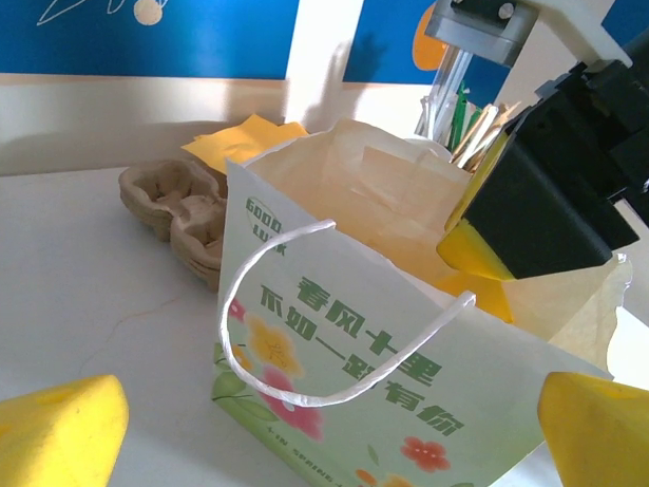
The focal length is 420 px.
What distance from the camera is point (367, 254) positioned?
0.19 meters

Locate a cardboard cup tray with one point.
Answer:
[176,205]

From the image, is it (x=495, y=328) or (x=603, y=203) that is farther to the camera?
(x=495, y=328)

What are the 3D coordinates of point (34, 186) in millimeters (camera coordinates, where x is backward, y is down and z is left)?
(-555, -77, 392)

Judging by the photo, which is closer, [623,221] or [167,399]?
[623,221]

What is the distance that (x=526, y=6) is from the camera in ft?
0.51

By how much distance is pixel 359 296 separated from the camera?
20.9 centimetres

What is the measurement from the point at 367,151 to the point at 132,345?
0.985 ft

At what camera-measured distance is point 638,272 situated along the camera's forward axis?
68.6cm

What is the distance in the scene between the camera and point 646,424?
0.07m

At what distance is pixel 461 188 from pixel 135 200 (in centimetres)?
37.3

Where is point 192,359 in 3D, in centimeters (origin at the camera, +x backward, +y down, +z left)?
(-41.7, 11.7, 13.3)

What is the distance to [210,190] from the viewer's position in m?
0.53

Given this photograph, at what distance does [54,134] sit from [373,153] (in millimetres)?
510

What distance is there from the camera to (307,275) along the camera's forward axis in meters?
0.23

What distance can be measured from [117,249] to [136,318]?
4.41 inches

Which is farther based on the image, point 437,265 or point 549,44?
point 549,44

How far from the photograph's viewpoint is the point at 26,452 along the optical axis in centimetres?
6.6
